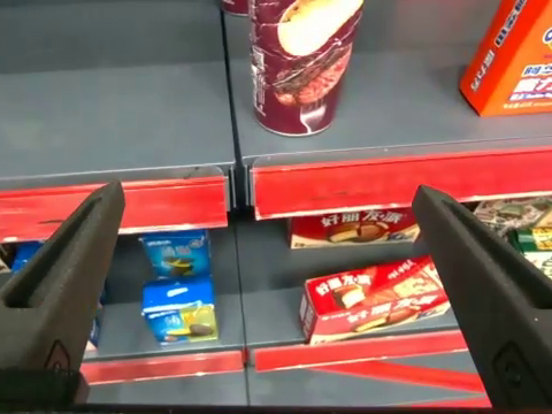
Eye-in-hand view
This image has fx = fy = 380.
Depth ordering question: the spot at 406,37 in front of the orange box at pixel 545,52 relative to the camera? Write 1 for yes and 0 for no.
0
